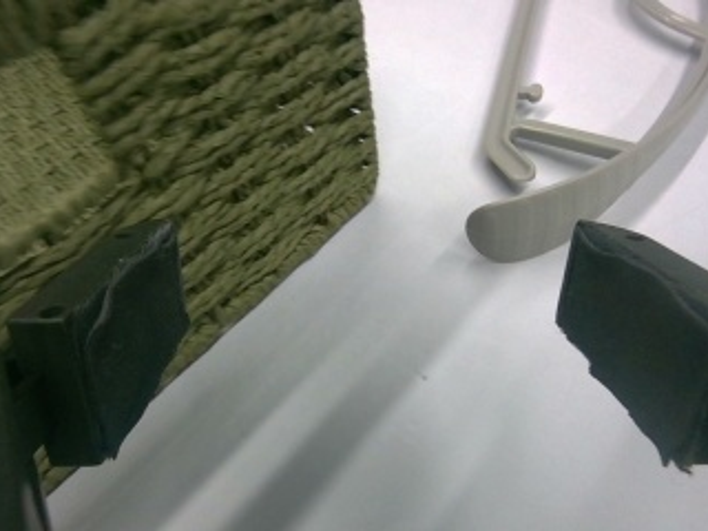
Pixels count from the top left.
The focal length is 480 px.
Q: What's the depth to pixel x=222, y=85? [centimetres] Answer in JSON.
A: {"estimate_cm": 12.9}
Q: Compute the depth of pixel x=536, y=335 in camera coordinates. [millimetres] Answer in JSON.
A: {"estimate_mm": 162}
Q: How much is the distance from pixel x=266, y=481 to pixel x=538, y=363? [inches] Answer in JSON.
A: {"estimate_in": 3.6}
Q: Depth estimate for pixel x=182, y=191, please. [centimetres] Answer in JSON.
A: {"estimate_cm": 13.4}
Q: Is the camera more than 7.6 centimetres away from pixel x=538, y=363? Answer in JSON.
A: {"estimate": true}
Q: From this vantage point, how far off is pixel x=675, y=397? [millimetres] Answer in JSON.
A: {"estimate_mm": 75}
